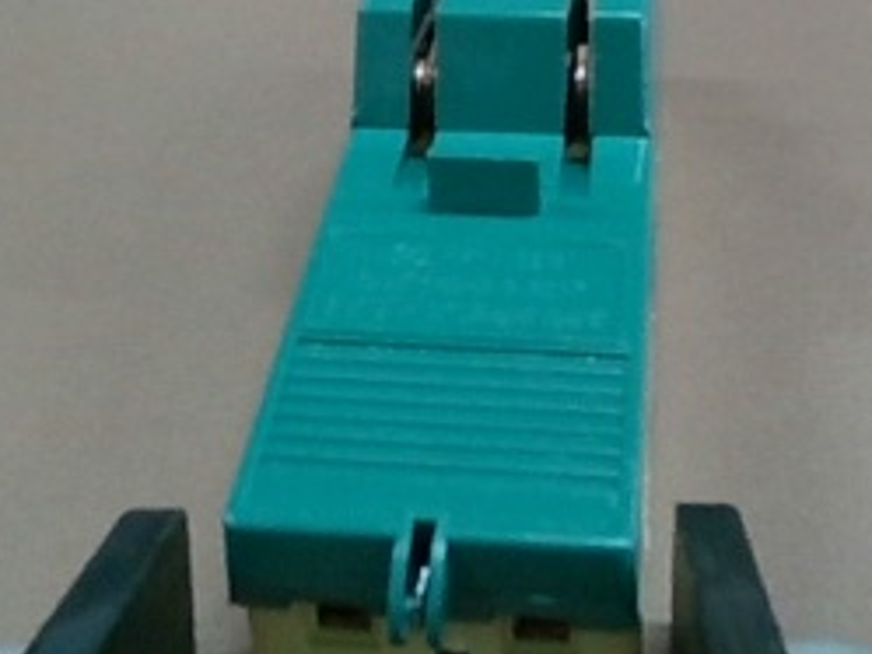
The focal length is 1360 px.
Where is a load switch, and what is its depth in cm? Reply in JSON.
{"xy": [464, 320], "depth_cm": 16.1}
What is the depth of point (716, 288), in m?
0.21
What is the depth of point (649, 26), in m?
0.19
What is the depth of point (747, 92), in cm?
25.3
